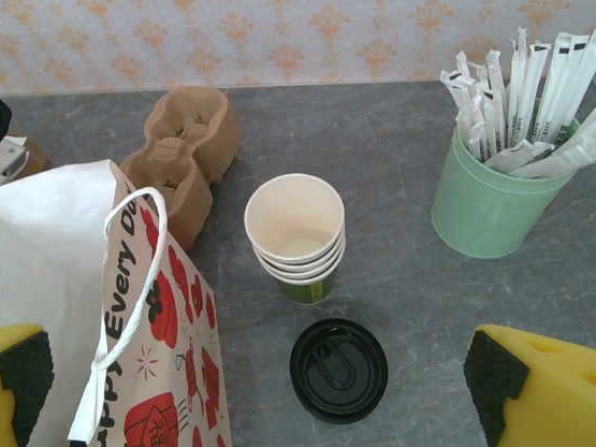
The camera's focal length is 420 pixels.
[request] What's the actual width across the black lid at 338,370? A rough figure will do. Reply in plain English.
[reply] For the black lid at 338,370, the width is 89 millimeters.
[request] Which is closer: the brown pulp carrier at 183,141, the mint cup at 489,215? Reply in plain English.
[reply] The nearer to the camera, of the brown pulp carrier at 183,141 and the mint cup at 489,215, is the mint cup.
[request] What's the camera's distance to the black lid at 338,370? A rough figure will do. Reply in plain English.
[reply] Looking through the camera, the black lid at 338,370 is about 404 millimeters away.
